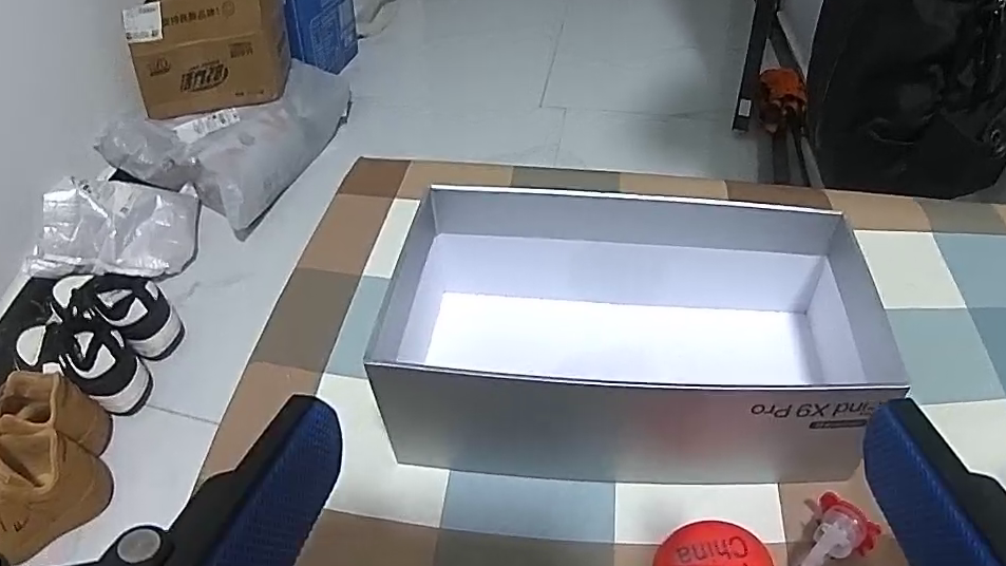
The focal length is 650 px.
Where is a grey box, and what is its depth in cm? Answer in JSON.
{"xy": [586, 336], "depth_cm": 28.7}
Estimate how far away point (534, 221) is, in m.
0.274
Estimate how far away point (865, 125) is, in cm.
56.1
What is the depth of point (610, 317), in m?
0.296
